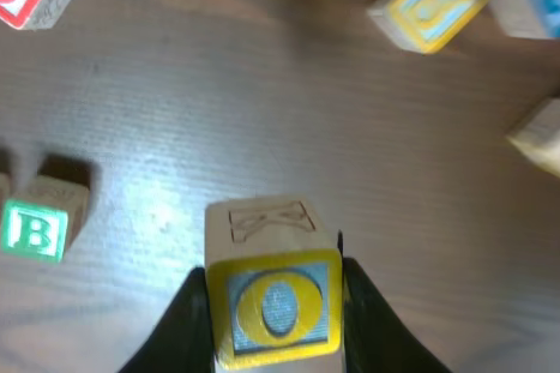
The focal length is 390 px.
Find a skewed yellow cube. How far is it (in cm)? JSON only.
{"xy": [274, 258], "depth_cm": 8.4}
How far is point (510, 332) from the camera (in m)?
0.274
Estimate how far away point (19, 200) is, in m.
0.189
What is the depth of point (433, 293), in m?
0.258
